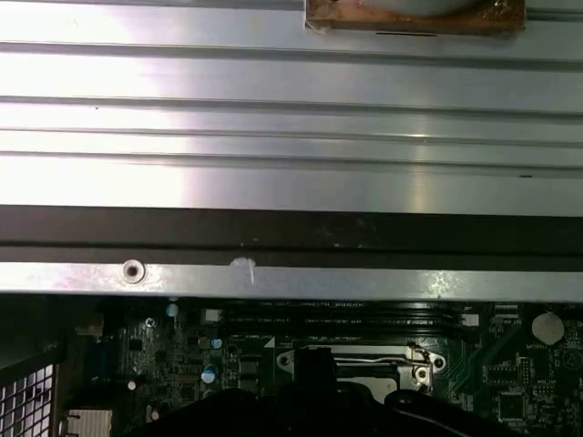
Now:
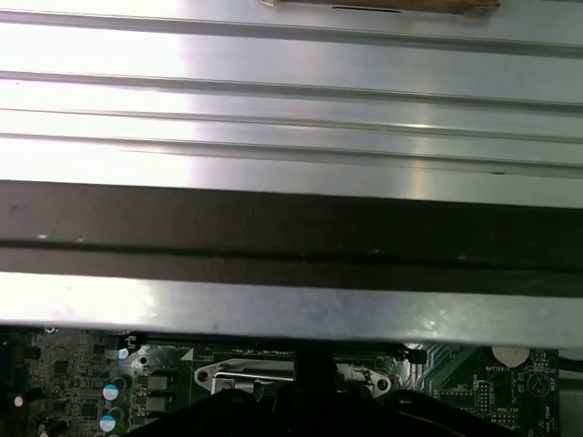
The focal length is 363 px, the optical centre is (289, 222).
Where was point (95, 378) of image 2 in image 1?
[190, 365]
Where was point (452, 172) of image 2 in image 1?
[486, 177]
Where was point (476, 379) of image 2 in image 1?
[518, 356]
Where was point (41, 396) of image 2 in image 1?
[145, 382]
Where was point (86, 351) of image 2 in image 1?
[181, 343]
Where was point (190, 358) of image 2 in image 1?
[272, 345]
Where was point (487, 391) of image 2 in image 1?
[528, 366]
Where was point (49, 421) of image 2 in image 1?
[153, 402]
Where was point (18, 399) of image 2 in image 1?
[131, 383]
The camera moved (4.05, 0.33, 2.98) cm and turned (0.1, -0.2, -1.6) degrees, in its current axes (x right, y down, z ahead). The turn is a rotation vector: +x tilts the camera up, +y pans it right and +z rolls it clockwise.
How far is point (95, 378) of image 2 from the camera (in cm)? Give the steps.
In image 1: (190, 365)
Lens distortion: small
Without the rotation = (190, 365) rotated by (-0.1, 0.2, 1.6) degrees = (187, 363)
Shift in x = 187 - 95 = 92 px
Pixels from centre = 187 - 289 = -102 px
Depth = (focal length * move right - pixels from centre * move ahead) / shift = (363 * 4.05 - (-102) * 2.98) / 92 = (1470.15 - (-303.96)) / 92 = 1774.11 / 92 = 19.3 cm
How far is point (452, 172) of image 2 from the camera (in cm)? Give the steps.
In image 1: (486, 177)
Lens distortion: small
Without the rotation = (486, 177) rotated by (-0.1, 0.2, 1.6) degrees = (489, 183)
Shift in x = 489 - 452 = 37 px
Pixels from centre = 489 - 289 = 200 px
Depth = (focal length * move right - pixels from centre * move ahead) / shift = (363 * 4.05 - 200 * 2.98) / 37 = (1470.15 - 596) / 37 = 874.15 / 37 = 23.6 cm
